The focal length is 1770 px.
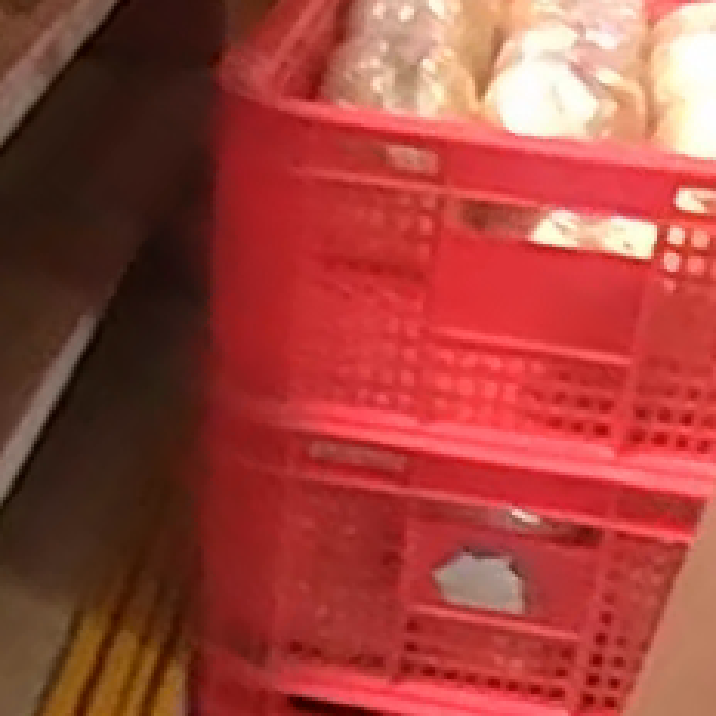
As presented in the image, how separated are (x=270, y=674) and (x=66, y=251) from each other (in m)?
0.28

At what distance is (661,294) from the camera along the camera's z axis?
2.977 ft

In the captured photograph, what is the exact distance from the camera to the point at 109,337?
1038 millimetres

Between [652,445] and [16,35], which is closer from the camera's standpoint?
[16,35]

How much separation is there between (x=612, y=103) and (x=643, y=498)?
0.819ft

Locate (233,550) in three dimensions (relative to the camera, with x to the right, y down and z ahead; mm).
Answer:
(-70, 109, 994)

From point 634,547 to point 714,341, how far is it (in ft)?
0.44

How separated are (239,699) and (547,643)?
0.603ft

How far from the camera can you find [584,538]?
3.225 ft

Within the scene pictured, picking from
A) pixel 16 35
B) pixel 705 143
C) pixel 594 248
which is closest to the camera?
pixel 16 35

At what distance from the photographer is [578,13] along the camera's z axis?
1.18 metres

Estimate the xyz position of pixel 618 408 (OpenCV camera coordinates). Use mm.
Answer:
(138, 27, 943)

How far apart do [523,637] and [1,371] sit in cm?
33.0

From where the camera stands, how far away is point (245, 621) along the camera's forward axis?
100.9cm

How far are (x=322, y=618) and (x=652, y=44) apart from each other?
1.433ft

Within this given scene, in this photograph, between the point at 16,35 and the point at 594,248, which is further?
the point at 594,248

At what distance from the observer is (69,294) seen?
1.06 meters

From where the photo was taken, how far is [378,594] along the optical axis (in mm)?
1005

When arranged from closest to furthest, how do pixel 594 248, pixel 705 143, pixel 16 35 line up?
pixel 16 35
pixel 594 248
pixel 705 143

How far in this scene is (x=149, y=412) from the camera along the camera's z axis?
1.14 m

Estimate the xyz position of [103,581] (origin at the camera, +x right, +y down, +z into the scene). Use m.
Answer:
(-0.162, 0.142, 1.119)

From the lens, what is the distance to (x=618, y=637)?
1.00 metres
